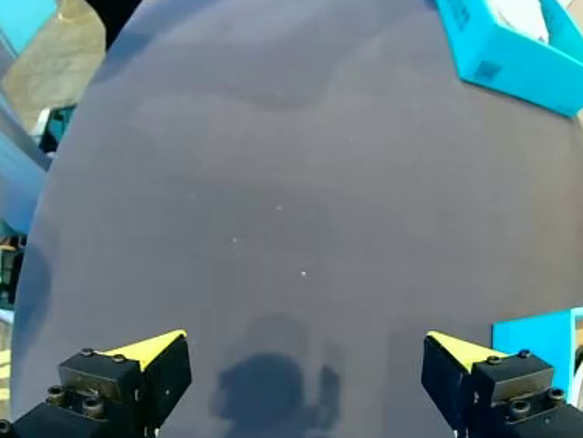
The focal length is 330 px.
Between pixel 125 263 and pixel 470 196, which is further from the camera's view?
pixel 470 196

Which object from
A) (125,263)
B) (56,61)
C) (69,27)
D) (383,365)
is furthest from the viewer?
(69,27)

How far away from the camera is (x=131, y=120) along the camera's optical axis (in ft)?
1.415

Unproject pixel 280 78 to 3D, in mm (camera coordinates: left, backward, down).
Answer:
(18, -463, -212)

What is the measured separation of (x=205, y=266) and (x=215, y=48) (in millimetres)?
360

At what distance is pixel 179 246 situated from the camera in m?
0.371

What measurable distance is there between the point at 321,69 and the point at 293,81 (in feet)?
0.174

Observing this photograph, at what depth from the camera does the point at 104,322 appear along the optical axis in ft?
1.097

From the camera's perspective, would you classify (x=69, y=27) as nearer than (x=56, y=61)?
No

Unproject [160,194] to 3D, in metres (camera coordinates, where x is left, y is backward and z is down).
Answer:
(0.166, -0.392, -0.030)

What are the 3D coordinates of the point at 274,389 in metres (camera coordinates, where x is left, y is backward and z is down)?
(0.020, -0.320, 0.183)

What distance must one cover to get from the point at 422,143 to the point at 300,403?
1.223 ft

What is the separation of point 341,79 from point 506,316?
1.361 ft

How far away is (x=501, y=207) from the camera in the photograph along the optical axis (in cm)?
40.2

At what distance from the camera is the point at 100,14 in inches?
34.04

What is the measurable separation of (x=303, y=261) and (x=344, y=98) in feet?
0.812

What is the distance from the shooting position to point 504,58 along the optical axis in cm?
40.9

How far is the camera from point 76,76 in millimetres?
1455

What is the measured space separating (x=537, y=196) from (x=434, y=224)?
0.211 meters

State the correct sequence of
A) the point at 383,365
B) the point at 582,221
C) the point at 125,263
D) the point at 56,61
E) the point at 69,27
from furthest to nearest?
the point at 69,27 > the point at 56,61 > the point at 582,221 > the point at 125,263 > the point at 383,365

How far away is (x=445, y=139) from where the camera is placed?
17.21 inches

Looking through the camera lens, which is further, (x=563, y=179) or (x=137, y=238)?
(x=563, y=179)

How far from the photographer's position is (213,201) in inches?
15.43
